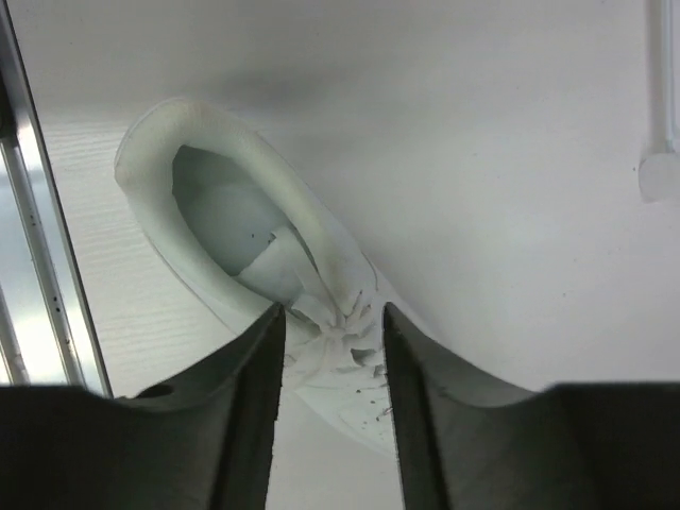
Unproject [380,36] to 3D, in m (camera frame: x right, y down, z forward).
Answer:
(0.029, -0.145, 0.273)

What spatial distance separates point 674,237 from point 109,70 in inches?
17.66

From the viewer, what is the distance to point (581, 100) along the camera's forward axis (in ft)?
1.034

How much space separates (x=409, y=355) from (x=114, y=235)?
22.2 cm

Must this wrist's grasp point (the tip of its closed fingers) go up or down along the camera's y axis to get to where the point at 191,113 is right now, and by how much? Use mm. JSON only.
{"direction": "up", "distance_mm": 73}

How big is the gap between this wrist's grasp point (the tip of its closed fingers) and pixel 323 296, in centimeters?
2.8

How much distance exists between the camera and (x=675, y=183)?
1.039 feet

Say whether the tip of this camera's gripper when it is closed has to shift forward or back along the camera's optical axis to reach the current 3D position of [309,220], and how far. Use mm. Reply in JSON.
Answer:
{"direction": "forward", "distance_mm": 34}

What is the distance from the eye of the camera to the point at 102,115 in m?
0.242

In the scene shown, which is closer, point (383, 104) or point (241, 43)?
point (241, 43)

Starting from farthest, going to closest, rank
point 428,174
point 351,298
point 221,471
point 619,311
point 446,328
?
1. point 619,311
2. point 446,328
3. point 428,174
4. point 351,298
5. point 221,471

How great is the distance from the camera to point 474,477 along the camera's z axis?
57mm

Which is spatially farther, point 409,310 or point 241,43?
point 409,310

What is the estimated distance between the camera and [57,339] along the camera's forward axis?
0.253 meters

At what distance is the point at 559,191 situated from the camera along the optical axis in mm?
322

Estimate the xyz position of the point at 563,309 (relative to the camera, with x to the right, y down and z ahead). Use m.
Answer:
(0.185, 0.044, 0.338)

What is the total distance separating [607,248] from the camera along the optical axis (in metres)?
0.339

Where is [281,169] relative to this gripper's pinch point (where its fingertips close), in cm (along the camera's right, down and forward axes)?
(-2.3, -5.9, 3.3)

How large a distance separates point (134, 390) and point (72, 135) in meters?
0.162

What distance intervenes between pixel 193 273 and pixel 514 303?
25.0 cm

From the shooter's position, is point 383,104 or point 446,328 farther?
point 446,328

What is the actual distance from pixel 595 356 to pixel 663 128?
19.3cm

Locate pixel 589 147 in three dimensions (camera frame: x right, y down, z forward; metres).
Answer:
(0.197, -0.085, 0.322)

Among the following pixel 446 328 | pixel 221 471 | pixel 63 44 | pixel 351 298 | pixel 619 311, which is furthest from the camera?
pixel 619 311

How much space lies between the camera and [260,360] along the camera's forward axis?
9.9 cm

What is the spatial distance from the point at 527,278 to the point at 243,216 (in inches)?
8.74

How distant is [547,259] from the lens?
328mm
